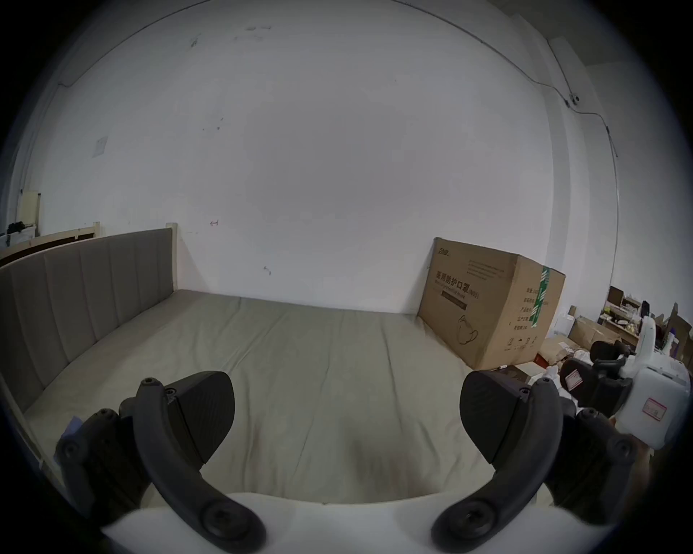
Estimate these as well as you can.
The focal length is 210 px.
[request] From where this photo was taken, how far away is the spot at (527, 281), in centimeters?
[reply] 60.8 centimeters
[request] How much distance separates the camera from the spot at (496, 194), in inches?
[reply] 43.3 inches
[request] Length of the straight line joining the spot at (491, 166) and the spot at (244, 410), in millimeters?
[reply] 1772 millimeters
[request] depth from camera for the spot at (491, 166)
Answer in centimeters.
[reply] 104.2 centimeters
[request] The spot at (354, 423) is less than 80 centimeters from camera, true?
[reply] Yes
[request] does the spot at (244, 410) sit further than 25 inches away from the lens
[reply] No
